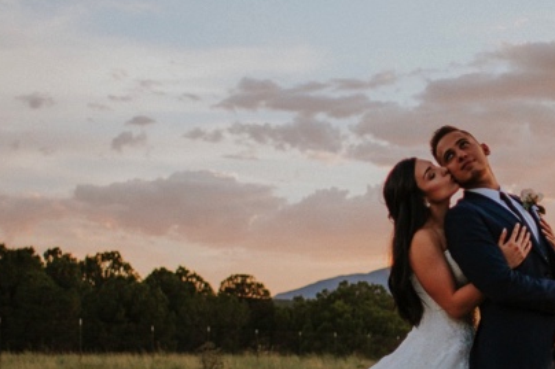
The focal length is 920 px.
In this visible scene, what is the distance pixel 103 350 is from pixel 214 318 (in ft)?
25.5

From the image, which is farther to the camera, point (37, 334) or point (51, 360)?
point (37, 334)

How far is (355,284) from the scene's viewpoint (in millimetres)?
43181

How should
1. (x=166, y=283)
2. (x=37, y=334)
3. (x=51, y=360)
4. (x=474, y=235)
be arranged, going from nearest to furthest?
(x=474, y=235) → (x=51, y=360) → (x=37, y=334) → (x=166, y=283)

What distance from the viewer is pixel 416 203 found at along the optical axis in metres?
4.46

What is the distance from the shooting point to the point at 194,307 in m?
40.0

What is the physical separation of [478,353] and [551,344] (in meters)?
0.34

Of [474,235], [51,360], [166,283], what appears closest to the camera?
[474,235]

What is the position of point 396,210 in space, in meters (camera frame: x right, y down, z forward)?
(0.59, 0.13, 4.51)

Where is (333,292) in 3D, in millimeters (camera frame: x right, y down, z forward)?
(2655, 5124, 43122)

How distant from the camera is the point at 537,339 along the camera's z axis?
13.4 ft

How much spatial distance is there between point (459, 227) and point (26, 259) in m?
35.1

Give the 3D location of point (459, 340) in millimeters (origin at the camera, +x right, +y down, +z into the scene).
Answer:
(900, 780, 4458)

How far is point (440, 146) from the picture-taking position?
4488mm

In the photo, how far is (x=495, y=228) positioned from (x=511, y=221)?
0.11m

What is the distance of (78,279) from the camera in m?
40.3

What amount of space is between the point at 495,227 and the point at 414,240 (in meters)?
0.42

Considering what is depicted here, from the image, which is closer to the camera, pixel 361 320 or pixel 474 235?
pixel 474 235

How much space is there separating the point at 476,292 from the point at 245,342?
97.2ft

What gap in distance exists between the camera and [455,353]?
443 cm

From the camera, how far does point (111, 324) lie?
36.8 meters

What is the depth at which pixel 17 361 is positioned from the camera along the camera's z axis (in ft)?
76.1

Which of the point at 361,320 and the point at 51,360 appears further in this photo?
the point at 361,320
